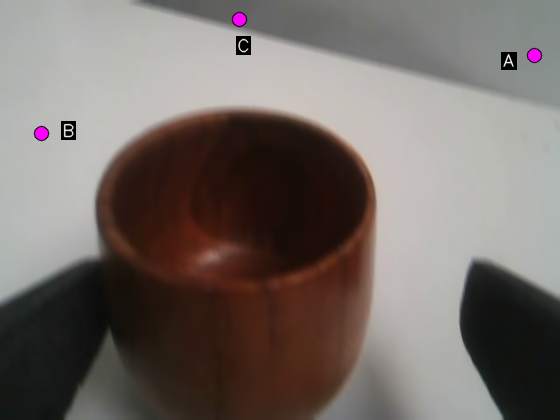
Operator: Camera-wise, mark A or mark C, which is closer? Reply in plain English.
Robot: Mark A is closest.
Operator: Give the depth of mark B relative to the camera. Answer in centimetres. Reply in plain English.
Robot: Roughly 24.8 cm from the viewpoint.
